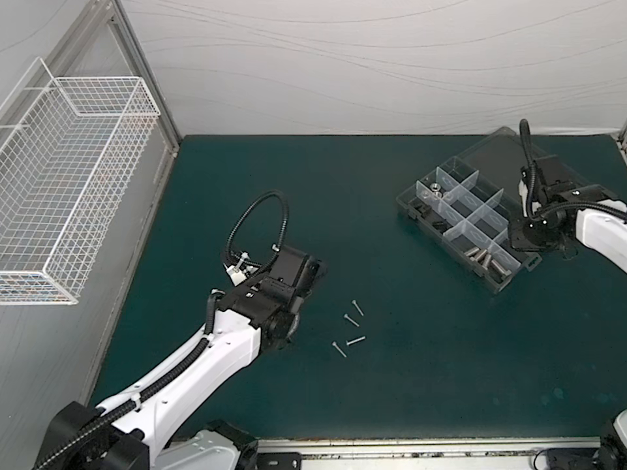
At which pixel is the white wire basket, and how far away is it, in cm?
(29, 216), 69.7 cm
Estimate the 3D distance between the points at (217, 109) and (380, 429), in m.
0.833
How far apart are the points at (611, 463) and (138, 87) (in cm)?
90.1
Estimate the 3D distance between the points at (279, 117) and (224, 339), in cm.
77.8
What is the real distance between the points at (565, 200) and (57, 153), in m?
0.794
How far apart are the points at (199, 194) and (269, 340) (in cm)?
62.2
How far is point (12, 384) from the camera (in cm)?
70.5
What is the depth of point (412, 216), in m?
1.048
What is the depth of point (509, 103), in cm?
121.2
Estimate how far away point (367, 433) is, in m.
0.796
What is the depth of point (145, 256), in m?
1.024
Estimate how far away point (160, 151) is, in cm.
123.8
